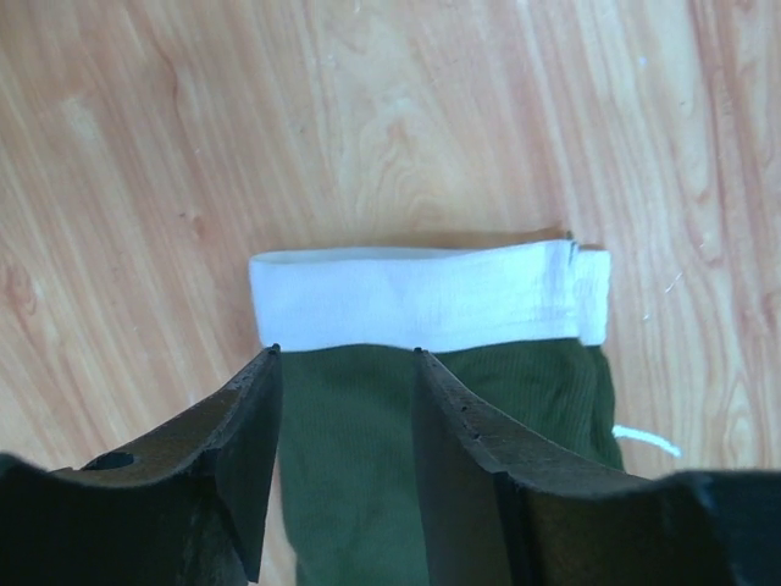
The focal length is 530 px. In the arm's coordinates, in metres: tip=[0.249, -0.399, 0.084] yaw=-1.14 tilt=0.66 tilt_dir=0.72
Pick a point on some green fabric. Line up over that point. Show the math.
Green fabric: pixel (544, 379)
Spot straight below the gripper: (377, 308)
Offset right in the picture ≈ 0.064 m
Offset up in the picture ≈ -0.025 m
Picture right, in the arm's axes = (cos(yaw), sin(yaw)) = (cos(-1.14), sin(-1.14)) = (0.418, -0.909)
Picture up, in the arm's axes = (-sin(yaw), cos(yaw)) = (0.909, 0.418)
Move = offset right × picture right + offset up × picture up = 0.064 × (0.418, -0.909) + (-0.025) × (0.909, 0.418) = (0.004, -0.069) m
Target = tip + move = (0.249, -0.399) + (0.004, -0.069) = (0.253, -0.468) m
Length of the move = √(0.004² + (-0.069)²) = 0.069 m
Lined up before moving (within 0.02 m)? 0.069 ≥ 0.02, so no
